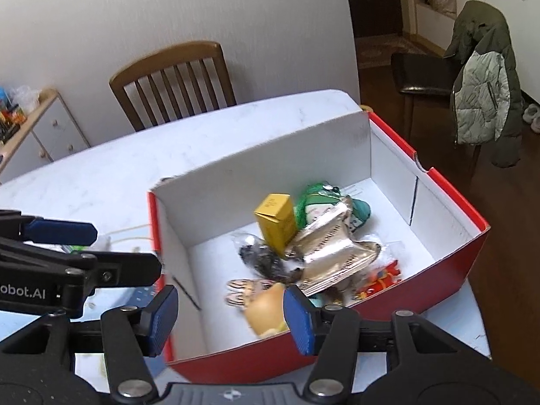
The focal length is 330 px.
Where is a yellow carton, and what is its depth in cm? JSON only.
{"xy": [274, 213], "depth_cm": 32.5}
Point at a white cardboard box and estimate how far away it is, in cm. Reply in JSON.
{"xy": [196, 209], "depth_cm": 39.3}
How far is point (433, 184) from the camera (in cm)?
26.9
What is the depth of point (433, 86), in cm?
108.1
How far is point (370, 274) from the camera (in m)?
0.311
